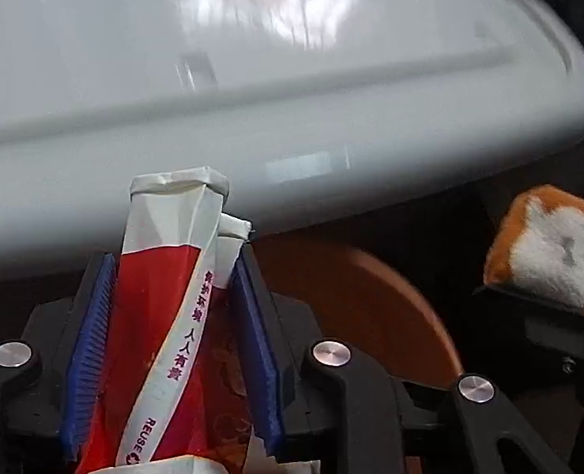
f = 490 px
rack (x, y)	Rack not found.
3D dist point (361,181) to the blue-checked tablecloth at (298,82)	Not in frame.
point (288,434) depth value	7.2 centimeters.
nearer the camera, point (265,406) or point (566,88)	Point (265,406).
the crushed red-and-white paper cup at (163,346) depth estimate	9.3 centimeters.
